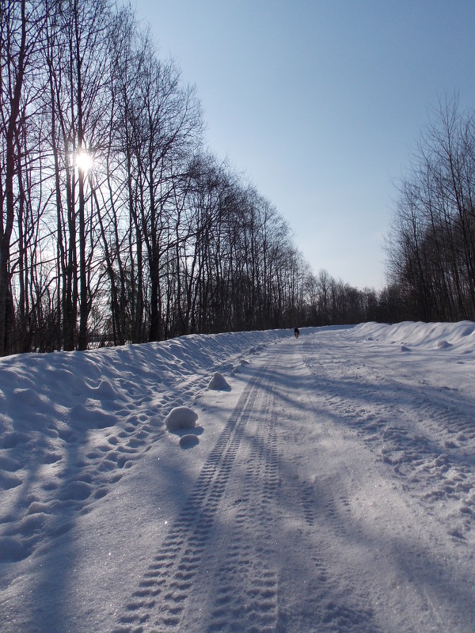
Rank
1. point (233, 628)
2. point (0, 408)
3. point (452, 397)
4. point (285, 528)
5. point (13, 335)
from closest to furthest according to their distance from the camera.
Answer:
point (233, 628) < point (285, 528) < point (0, 408) < point (452, 397) < point (13, 335)

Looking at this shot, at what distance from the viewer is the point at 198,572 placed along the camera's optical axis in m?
2.46

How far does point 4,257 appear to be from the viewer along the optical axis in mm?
9664

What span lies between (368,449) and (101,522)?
9.44 feet

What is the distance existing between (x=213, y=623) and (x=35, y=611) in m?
1.06

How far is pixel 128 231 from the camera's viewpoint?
20.5m

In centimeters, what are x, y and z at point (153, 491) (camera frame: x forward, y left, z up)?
(373, 80, -167)

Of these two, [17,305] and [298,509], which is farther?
[17,305]

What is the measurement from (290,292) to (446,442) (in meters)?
64.2

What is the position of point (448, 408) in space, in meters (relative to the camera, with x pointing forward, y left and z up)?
(5.67, -3.06, -1.34)

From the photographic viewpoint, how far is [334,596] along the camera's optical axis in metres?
2.20

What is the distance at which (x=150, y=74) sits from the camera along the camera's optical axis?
18.2 meters

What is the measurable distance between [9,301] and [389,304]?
2025 inches

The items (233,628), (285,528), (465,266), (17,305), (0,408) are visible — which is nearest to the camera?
(233,628)

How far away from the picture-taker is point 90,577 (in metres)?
2.51

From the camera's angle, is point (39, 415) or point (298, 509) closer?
point (298, 509)

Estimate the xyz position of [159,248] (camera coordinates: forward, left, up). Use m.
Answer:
(19.06, 3.81, 3.34)

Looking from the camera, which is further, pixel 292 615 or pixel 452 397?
pixel 452 397

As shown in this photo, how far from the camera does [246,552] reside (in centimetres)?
264

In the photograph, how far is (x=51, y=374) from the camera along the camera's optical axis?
6.77 metres

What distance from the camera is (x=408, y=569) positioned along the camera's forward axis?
2404mm

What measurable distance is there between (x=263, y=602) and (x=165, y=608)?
0.55m

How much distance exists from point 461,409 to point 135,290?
16.7 meters
